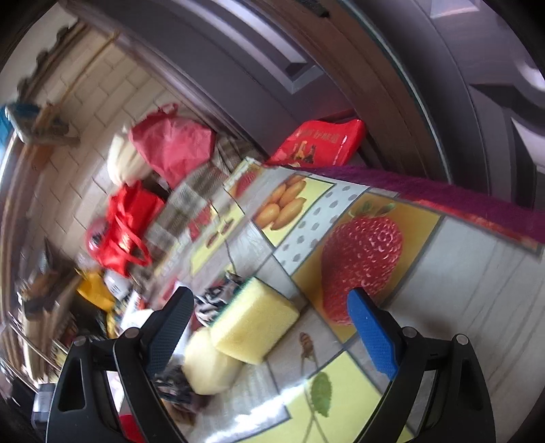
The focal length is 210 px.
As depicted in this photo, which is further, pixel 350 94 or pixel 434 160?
pixel 350 94

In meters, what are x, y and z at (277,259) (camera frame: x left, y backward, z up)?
(-0.007, -0.211, -0.028)

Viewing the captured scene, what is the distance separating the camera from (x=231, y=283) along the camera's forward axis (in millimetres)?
203

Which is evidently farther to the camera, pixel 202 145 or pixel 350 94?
pixel 202 145

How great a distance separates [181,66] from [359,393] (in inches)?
35.53

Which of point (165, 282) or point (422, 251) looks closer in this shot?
point (422, 251)

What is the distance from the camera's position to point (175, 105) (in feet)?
2.65

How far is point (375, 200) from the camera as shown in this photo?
15.5 cm

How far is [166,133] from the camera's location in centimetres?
64.3

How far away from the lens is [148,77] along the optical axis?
30.20 inches

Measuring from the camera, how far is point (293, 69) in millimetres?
468

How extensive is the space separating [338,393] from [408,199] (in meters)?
0.14

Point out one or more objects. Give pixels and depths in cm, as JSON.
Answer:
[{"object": "purple fuzzy strip", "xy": [442, 194], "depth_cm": 11.0}]

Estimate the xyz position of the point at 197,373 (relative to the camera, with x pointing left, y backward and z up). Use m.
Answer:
(0.064, -0.146, -0.125)

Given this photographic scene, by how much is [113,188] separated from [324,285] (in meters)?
1.20

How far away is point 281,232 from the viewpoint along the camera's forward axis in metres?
0.23

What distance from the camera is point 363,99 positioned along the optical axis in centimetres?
25.1

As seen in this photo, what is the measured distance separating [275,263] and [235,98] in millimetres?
679
